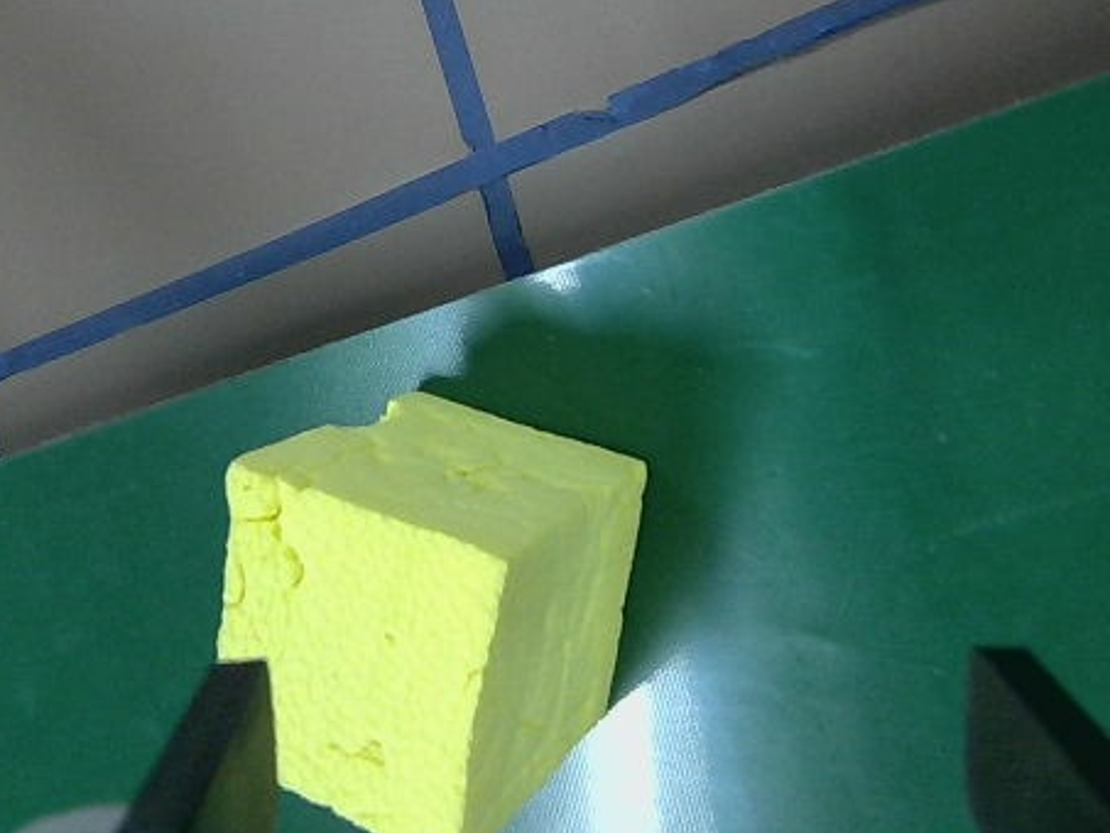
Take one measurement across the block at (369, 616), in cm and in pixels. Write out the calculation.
Physical span ≈ 8.3 cm
Edge pixels: (224, 592), (615, 657)
Span in the image = √((615 - 224)² + (657 - 592)²) = 396 px
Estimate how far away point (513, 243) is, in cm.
32.8
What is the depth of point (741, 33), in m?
0.294
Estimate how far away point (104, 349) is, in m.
0.408
